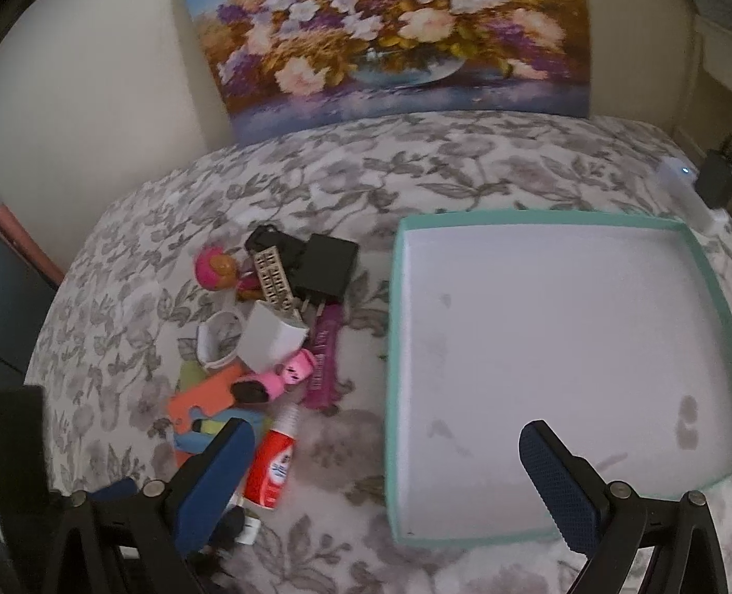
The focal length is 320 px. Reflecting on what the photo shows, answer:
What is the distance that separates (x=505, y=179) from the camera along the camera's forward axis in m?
0.295

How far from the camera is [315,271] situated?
24.0 cm

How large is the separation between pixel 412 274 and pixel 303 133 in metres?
0.354

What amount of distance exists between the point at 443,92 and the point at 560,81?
0.590ft

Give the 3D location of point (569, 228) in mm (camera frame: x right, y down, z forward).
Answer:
(170, -62, 227)

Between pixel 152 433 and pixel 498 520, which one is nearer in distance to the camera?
pixel 498 520

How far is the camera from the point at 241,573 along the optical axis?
149 mm

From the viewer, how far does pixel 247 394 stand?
0.193 metres

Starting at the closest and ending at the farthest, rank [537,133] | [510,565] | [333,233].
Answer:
[510,565] → [333,233] → [537,133]

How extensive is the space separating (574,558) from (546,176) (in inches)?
13.64

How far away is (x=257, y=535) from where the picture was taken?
0.165m

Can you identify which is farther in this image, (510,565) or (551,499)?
(510,565)

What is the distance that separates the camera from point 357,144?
39.0 centimetres

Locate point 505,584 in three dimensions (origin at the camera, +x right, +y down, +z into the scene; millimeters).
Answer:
(80, 166, 115)

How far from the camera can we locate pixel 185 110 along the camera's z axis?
1.639ft

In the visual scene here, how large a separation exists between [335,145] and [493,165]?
21.6 cm

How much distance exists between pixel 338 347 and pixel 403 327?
0.051 meters

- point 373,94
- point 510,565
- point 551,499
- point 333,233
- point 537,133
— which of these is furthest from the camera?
point 373,94

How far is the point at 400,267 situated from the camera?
9.14 inches

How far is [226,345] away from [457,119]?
1.336ft

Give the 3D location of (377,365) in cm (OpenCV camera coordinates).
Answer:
(0.8, 4.8, 21.8)

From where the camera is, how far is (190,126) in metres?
0.532

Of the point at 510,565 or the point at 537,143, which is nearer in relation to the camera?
the point at 510,565
